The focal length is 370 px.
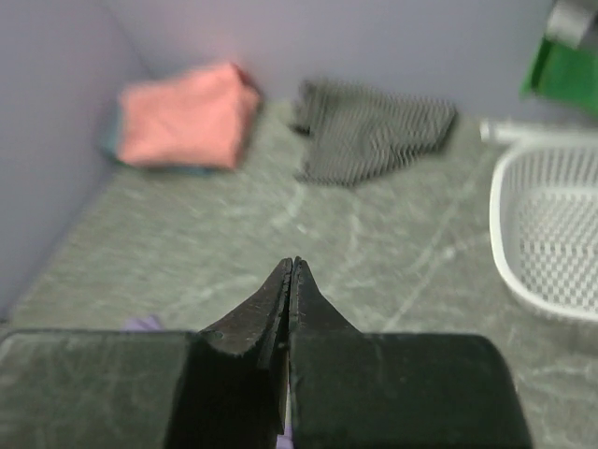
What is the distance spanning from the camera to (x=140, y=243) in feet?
2.317

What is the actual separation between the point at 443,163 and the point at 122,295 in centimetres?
60.2

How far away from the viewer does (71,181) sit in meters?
0.802

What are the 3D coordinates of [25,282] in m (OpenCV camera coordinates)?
(-0.586, 0.126, 0.758)

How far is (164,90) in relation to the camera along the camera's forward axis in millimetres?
762

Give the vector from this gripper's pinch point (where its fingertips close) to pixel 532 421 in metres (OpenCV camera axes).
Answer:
(0.252, 0.199, 0.248)

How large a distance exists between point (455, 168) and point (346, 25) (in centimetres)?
29.4

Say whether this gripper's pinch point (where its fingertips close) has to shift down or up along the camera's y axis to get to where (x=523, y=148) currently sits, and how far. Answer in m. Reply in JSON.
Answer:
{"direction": "up", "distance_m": 0.116}

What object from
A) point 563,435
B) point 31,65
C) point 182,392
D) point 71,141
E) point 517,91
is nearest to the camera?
point 182,392

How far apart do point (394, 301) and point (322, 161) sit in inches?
11.34

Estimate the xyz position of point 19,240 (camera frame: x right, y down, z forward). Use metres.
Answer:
(-0.581, 0.037, 0.734)

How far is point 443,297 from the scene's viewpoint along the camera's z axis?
0.494m

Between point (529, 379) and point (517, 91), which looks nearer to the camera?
point (529, 379)

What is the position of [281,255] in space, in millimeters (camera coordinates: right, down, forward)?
(-41, 54, 603)

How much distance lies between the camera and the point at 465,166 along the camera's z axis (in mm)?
591

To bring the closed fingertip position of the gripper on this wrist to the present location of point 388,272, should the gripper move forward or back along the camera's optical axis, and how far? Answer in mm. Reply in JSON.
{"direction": "forward", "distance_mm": 385}

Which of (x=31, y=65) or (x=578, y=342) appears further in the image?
(x=31, y=65)

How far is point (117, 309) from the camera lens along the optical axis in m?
0.640

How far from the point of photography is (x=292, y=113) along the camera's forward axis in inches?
30.73

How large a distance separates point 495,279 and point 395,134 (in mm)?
289

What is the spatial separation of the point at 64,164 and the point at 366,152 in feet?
2.106

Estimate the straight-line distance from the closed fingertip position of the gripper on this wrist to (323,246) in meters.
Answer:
0.441

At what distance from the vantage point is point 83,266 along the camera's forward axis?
2.361ft

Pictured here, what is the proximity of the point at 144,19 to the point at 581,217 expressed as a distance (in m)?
0.889

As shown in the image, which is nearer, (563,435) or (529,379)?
(563,435)

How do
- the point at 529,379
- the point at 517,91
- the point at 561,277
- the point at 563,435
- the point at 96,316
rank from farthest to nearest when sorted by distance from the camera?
the point at 96,316 > the point at 517,91 > the point at 561,277 > the point at 529,379 > the point at 563,435

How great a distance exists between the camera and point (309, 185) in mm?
663
